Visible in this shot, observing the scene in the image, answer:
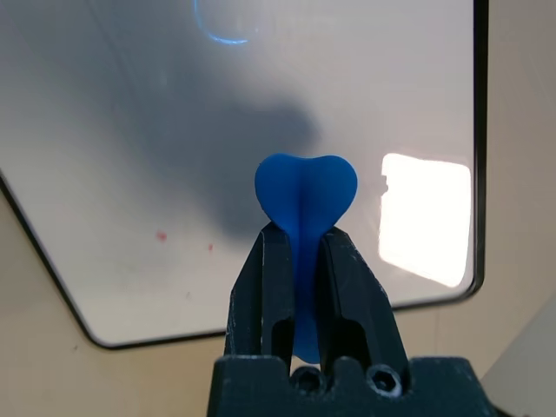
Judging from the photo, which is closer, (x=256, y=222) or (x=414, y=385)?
(x=414, y=385)

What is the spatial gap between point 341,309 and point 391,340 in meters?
0.01

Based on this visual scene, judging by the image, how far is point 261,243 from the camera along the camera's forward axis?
0.11m

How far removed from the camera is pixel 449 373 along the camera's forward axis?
0.217 feet

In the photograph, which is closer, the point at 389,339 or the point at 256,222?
the point at 389,339

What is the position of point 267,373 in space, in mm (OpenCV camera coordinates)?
(-1, 31, 63)

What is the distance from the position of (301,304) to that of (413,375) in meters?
0.05

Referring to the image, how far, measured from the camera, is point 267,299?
0.09 meters

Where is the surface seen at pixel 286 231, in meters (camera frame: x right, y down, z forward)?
(0.005, 0.008, 0.114)

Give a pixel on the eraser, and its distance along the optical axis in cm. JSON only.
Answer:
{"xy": [305, 192], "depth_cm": 11.3}

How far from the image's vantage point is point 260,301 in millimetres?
88

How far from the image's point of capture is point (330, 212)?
114 millimetres

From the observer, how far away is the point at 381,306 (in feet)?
0.29

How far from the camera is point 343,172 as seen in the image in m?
0.11

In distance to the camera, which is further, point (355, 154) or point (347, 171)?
point (355, 154)

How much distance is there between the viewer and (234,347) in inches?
3.02

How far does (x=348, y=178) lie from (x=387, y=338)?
0.173 feet
